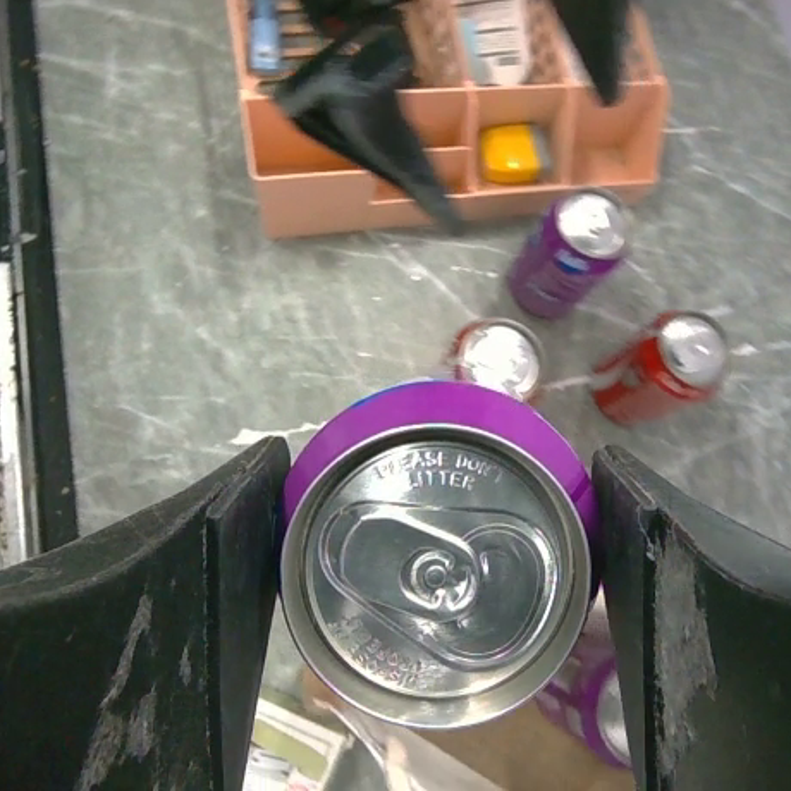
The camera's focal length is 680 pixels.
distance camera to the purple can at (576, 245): 45 cm
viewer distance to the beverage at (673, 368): 44 cm
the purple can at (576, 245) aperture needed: 6 cm
